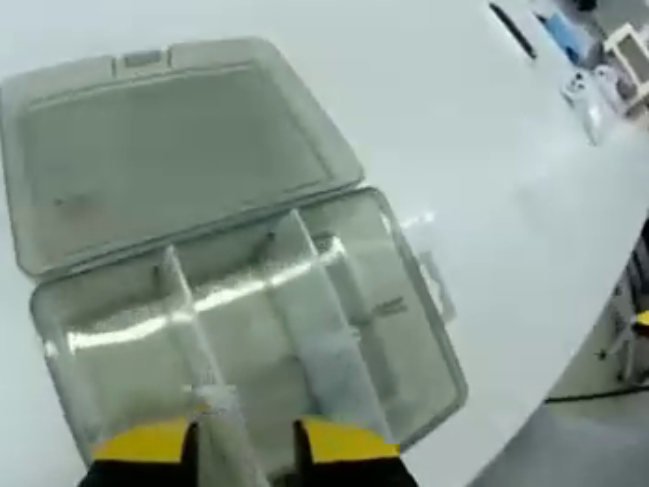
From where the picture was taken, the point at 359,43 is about 31.2 cm away.
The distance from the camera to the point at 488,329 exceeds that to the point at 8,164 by 13.7 cm.
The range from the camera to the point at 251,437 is 16.9 cm.
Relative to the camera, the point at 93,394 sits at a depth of 14.2 cm.
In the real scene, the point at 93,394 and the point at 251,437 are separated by 7.6 cm, point to point.
